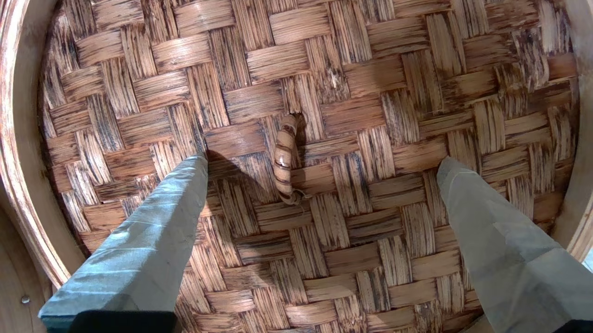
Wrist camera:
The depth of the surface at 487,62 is 5.1 inches.
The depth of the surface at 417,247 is 5.8 inches.
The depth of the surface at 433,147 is 5.4 inches.
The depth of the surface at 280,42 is 5.2 inches.
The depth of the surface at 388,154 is 5.5 inches.
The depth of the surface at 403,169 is 5.5 inches.
